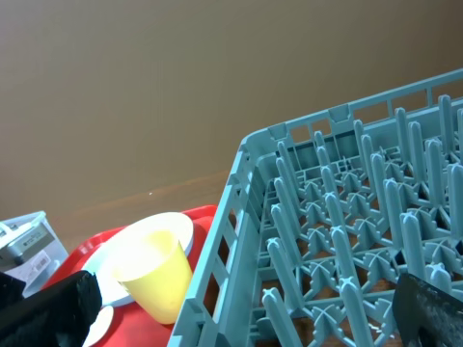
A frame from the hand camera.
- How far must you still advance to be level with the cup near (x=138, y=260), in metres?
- 0.203 m
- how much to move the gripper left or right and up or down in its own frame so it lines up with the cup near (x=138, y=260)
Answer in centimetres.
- 11.9 cm left; 16.3 cm down
